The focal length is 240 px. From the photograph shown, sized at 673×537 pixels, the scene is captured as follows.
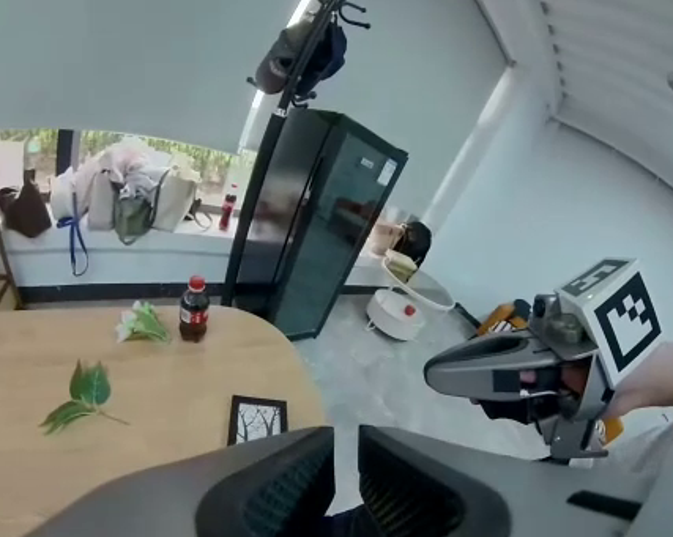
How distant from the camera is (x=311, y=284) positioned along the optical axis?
1.10m

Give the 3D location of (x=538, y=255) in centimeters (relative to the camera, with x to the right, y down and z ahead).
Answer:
(241.2, -23.6, 238.2)

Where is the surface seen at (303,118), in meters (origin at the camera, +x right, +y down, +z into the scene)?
(-0.132, -0.601, 0.900)

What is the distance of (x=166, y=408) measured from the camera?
1.119ft

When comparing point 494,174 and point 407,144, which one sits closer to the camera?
point 407,144

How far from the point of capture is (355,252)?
115.6 cm

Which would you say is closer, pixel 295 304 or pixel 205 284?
pixel 295 304

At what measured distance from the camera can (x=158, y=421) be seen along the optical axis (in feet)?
1.03

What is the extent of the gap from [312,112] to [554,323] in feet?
3.26

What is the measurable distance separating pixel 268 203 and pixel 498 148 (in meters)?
2.27

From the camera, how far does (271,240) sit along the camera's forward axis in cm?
102.4

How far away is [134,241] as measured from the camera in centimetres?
86.9

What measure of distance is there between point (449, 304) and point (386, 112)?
4.590 feet

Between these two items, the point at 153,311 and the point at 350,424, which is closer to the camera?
the point at 153,311

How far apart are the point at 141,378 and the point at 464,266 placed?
3.39m

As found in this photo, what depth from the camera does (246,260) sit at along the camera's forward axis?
124.0 cm

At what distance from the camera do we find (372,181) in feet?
3.19

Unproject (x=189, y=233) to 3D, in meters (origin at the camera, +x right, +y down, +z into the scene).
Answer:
(-0.693, -0.182, 1.054)

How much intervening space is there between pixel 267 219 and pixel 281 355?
26.86 inches

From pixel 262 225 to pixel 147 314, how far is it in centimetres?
72.8

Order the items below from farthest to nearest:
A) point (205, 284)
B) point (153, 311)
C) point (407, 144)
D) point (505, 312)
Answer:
1. point (505, 312)
2. point (407, 144)
3. point (205, 284)
4. point (153, 311)

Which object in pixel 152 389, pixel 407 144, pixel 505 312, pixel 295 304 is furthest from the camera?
pixel 505 312

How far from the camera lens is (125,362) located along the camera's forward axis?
14.69 inches
